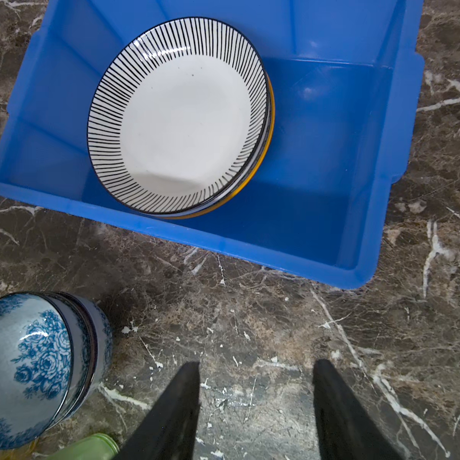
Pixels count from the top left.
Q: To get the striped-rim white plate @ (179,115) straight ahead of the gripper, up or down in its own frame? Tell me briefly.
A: Move up.
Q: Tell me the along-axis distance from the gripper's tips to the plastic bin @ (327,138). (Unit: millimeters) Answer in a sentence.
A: Looking down the gripper's axis, the fingertips are behind the plastic bin @ (327,138) by 234mm.
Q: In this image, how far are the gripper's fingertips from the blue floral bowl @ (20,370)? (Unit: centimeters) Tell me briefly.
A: The blue floral bowl @ (20,370) sits 30.7cm from the gripper's fingertips.
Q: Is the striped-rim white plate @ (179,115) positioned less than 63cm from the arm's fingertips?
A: Yes.
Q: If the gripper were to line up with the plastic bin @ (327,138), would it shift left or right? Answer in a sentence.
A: In the photo, the plastic bin @ (327,138) is found to the right of the gripper.
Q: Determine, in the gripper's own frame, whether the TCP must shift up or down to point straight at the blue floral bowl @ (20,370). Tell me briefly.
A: Move the gripper down.
